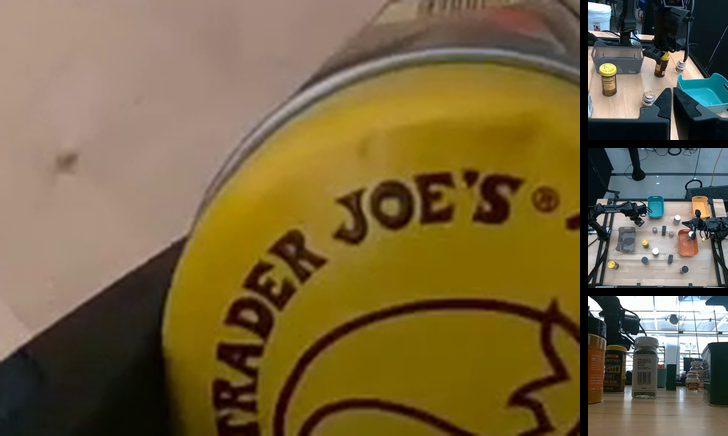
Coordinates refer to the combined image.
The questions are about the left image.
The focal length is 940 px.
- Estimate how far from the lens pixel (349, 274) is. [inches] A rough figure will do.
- approximately 3 in
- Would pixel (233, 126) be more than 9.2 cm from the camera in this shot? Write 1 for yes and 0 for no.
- 1
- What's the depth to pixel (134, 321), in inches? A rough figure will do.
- approximately 3 in
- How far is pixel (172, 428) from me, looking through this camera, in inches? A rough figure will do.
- approximately 3 in
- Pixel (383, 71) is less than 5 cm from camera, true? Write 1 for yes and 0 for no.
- 0
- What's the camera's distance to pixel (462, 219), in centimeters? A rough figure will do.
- approximately 7 cm
